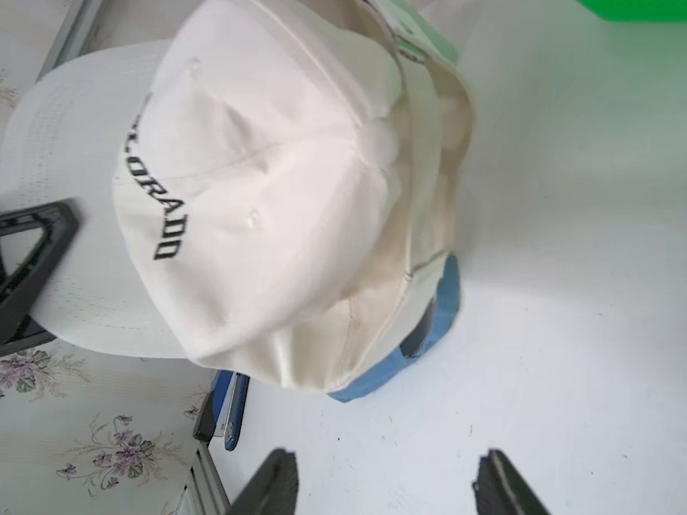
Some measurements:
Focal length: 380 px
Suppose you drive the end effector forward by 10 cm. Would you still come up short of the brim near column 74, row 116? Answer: yes
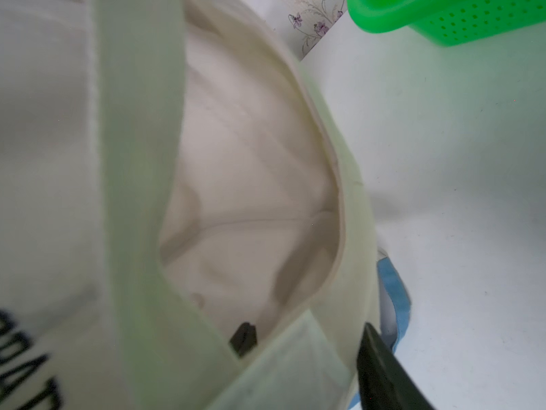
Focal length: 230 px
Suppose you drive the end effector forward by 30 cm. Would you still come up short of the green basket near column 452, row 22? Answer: no
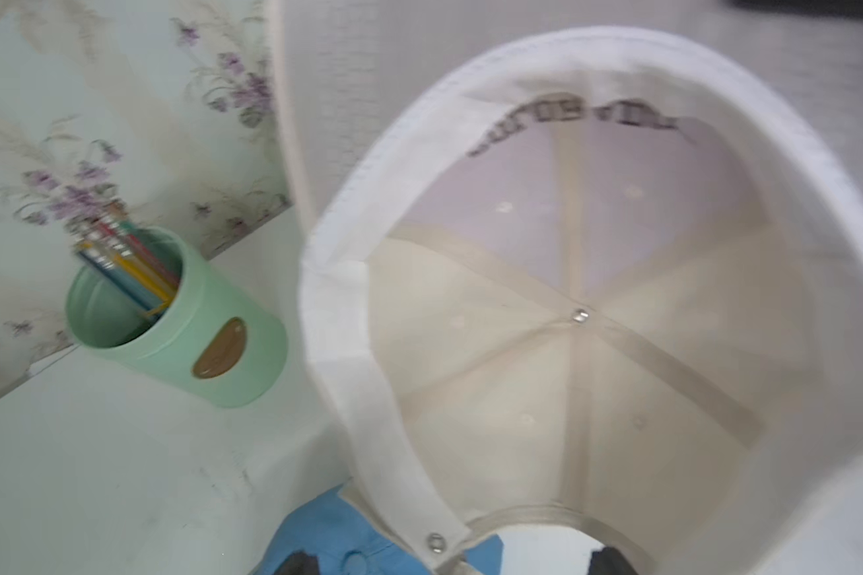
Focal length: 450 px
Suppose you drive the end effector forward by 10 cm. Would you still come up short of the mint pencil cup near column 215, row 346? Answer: yes
